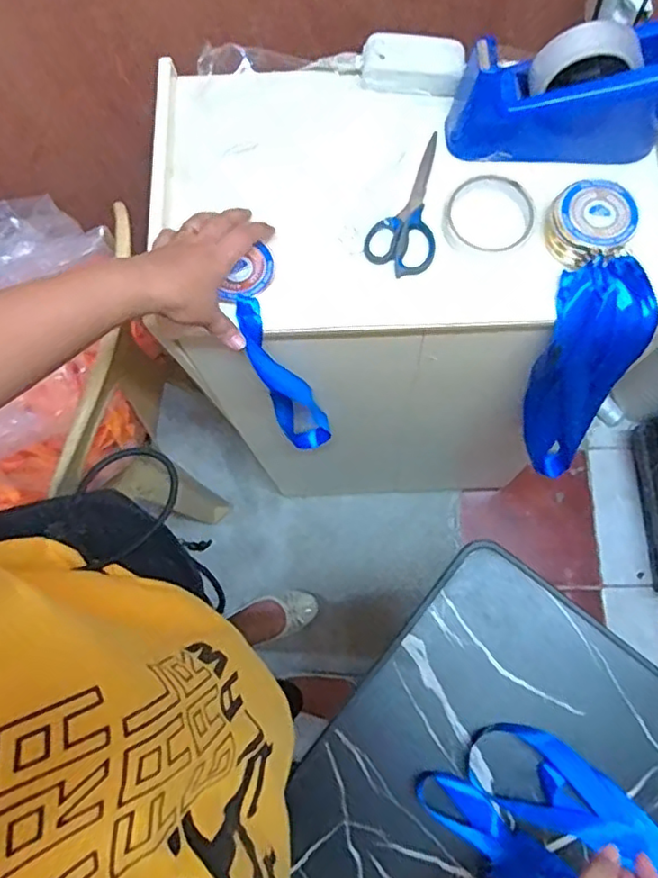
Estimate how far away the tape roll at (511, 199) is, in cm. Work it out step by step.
Edge pixels: (443, 214), (535, 214)
Physical span ≈ 8.9 cm
Span in pixels = 535 − 443 = 92 px
Focal length ≈ 610 px
Distance from the camera = focal length × physical span ÷ span in pixels = 610 × 8.9 ÷ 92 = 59.0 cm
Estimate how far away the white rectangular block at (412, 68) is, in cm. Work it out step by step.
Edge pixels: (360, 59), (464, 68)
Physical span ≈ 10.7 cm
Span in pixels = √((464 − 360)² + (68 − 59)²) = 104 px
Distance from the camera = focal length × physical span ÷ span in pixels = 610 × 10.7 ÷ 104 = 62.8 cm
